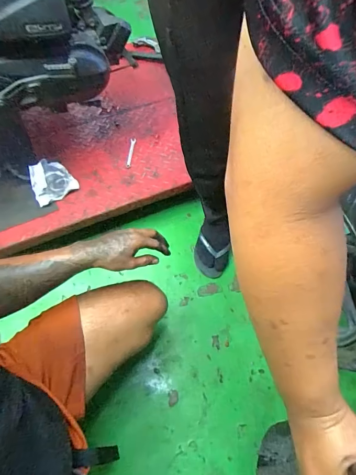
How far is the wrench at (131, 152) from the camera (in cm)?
100.0
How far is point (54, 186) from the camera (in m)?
0.873
